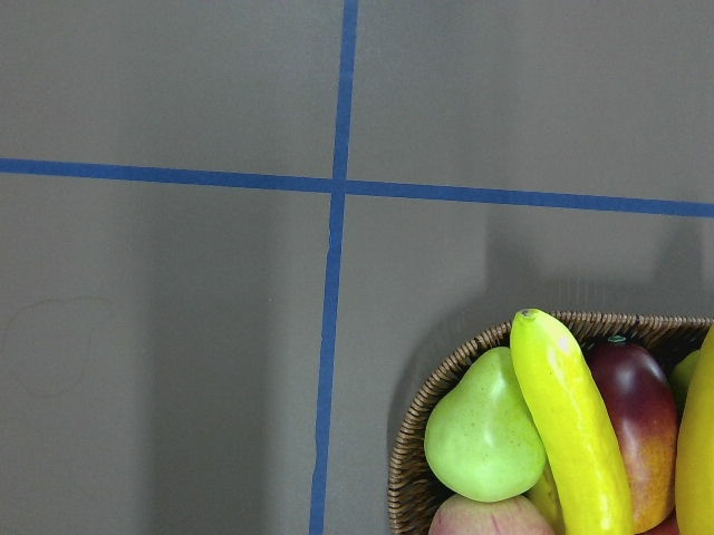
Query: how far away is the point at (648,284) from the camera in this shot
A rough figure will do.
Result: Roughly 37 centimetres.
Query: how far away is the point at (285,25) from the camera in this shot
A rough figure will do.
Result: Roughly 36 centimetres.
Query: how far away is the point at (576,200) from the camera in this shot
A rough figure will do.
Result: Roughly 37 centimetres.
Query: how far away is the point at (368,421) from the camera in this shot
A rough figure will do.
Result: Roughly 37 centimetres.
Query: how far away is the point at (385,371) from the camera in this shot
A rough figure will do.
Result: Roughly 37 centimetres.
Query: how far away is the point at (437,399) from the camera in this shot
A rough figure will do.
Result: Roughly 34 centimetres.
